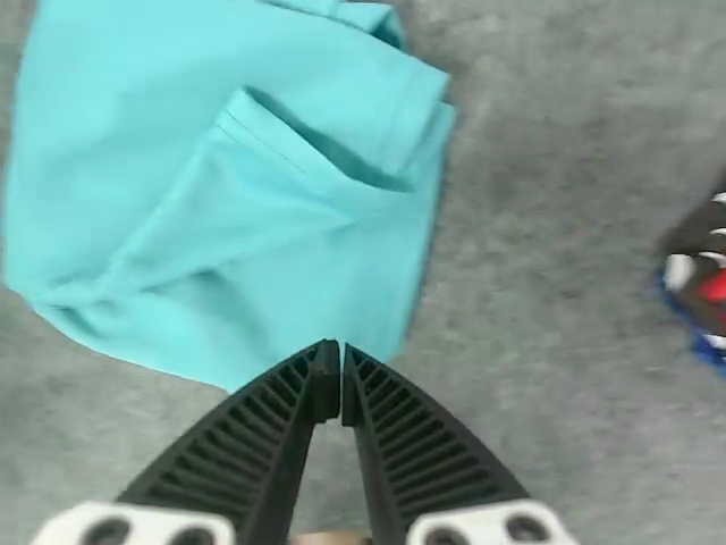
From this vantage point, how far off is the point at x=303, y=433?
Close to 112 mm.
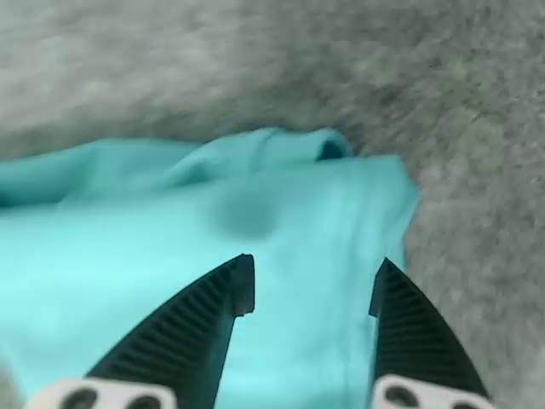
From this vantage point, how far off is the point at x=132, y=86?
Close to 142 mm.
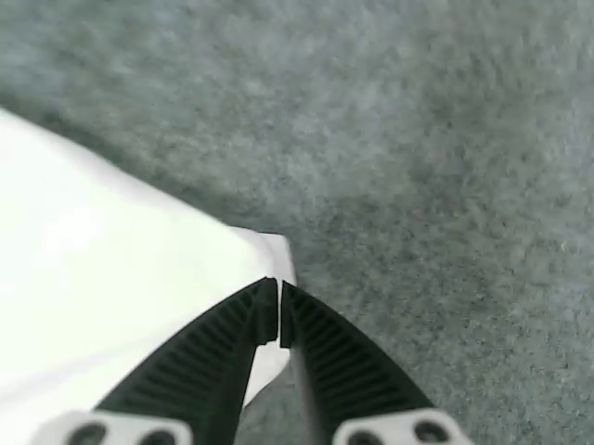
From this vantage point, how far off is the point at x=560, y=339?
Close to 210 mm.
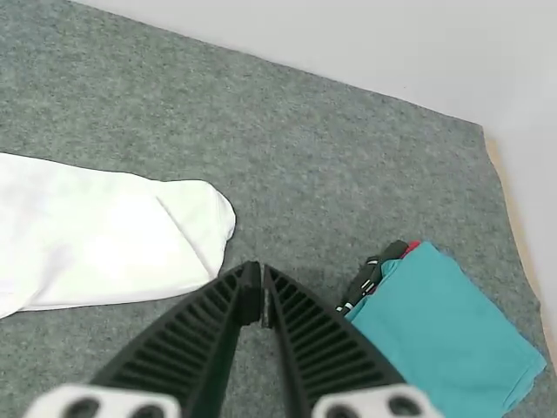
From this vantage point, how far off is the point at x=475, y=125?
Close to 642 mm.
